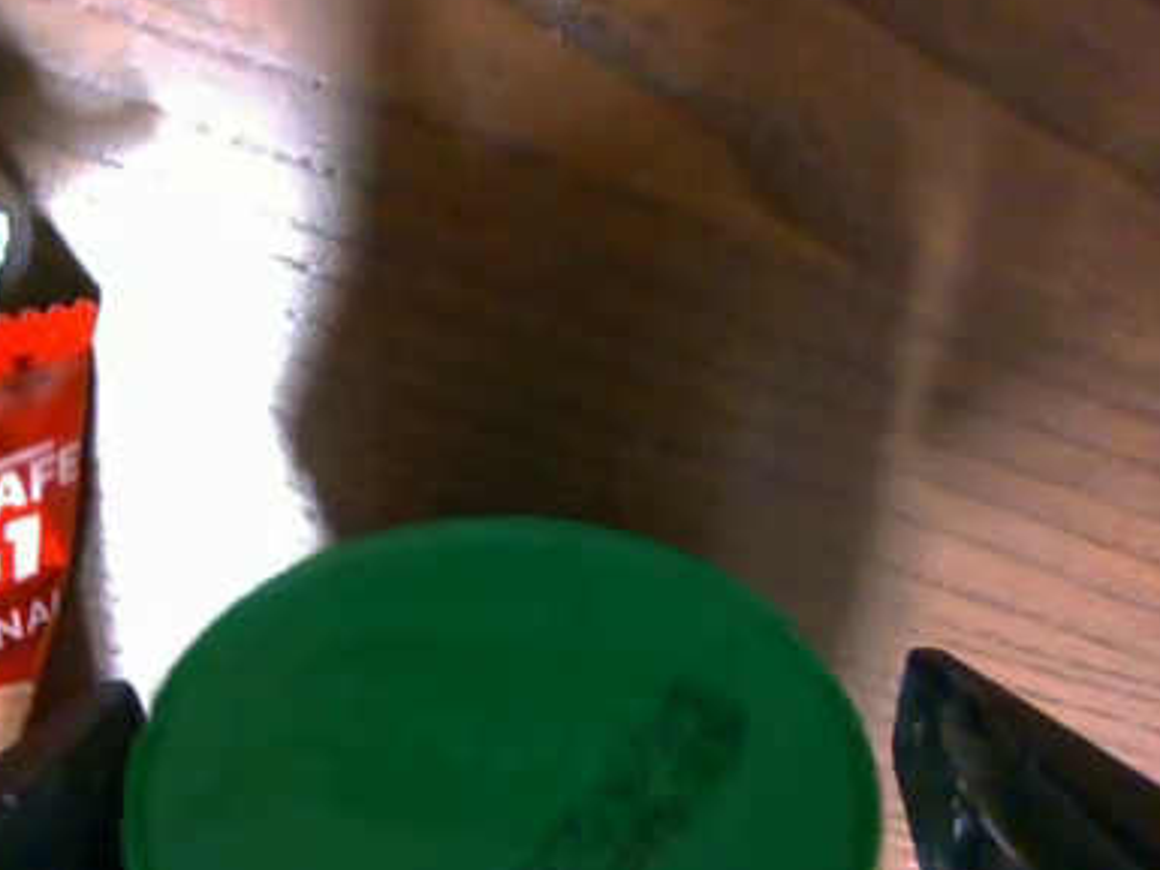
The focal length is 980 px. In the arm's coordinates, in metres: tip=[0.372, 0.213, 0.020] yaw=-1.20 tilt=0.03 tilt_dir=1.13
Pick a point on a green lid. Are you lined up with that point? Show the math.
Green lid: at (504, 739)
Spot straight below the gripper: (498, 751)
Gap right in the picture ~ 0.001 m
Gap up in the picture ~ 0.005 m
Picture right, in the arm's axes = (cos(yaw), sin(yaw)) = (cos(-1.20), sin(-1.20)) = (0.362, -0.932)
Picture up, in the arm's axes = (-sin(yaw), cos(yaw)) = (0.932, 0.362)
Move = gap right * picture right + gap up * picture up = 0.001 * (0.362, -0.932) + 0.005 * (0.932, 0.362) = (0.005, 0.001) m
Target = tip + move = (0.372, 0.213) + (0.005, 0.001) = (0.377, 0.214) m
Length of the move = sqrt(0.005**2 + 0.001**2) = 0.005 m
Lined up (within 0.02 m)? 0.005 < 0.02, so yes
